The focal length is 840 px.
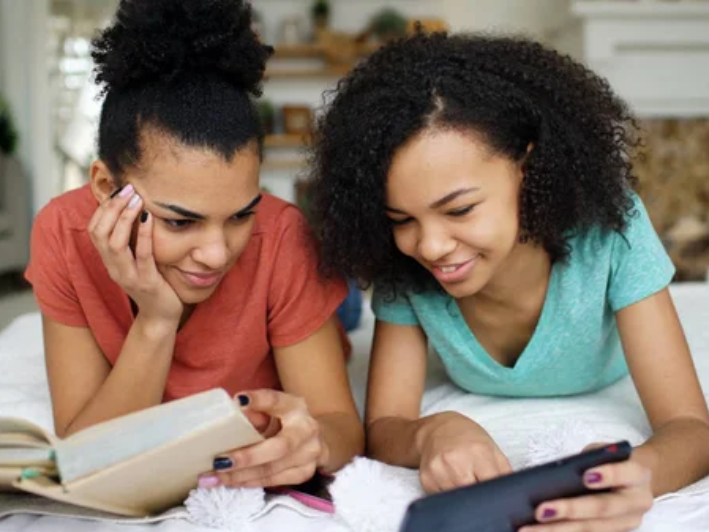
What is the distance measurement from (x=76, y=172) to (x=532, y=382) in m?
4.96

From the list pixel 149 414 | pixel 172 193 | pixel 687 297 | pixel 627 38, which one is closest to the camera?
pixel 149 414

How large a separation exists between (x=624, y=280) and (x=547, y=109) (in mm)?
275

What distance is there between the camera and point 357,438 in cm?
115

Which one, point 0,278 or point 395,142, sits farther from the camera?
point 0,278

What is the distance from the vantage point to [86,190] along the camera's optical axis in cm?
127

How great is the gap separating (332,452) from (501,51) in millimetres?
601

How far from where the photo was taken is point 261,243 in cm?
123

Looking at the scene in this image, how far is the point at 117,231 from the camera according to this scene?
1.03 metres

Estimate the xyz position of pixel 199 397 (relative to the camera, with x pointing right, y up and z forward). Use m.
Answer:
(-0.14, -0.12, 0.76)

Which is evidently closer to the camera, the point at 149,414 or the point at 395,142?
the point at 149,414

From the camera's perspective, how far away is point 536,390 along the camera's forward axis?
1.41 m

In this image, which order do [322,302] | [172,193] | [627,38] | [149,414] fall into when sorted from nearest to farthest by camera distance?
1. [149,414]
2. [172,193]
3. [322,302]
4. [627,38]

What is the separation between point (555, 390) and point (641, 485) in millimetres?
607

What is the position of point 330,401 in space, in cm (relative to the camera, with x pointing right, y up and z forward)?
(-3, -19, 120)

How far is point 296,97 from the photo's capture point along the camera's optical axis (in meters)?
6.31

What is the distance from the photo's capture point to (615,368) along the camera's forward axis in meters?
1.49

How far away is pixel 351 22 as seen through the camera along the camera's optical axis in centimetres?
625

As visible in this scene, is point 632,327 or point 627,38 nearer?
point 632,327

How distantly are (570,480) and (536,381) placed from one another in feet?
1.98

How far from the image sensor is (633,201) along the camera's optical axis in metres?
1.24

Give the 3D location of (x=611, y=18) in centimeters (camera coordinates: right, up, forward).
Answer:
(156, 150, 502)

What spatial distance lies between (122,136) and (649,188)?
468cm
